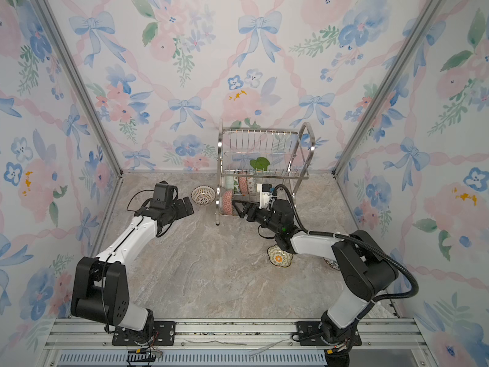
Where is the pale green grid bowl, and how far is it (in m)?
(229, 179), 1.017 m
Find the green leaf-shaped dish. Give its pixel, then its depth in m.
(261, 163), 0.874 m
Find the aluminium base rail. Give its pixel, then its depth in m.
(251, 338), 0.751 m
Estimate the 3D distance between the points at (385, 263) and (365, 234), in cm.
7.0
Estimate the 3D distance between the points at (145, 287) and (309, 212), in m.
0.786
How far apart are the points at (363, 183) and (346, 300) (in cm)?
68.2
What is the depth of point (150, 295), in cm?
83.6
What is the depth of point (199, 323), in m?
0.784
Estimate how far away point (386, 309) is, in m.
0.810
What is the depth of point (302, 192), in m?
1.153
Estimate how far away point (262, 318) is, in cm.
79.1
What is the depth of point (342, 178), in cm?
123.3
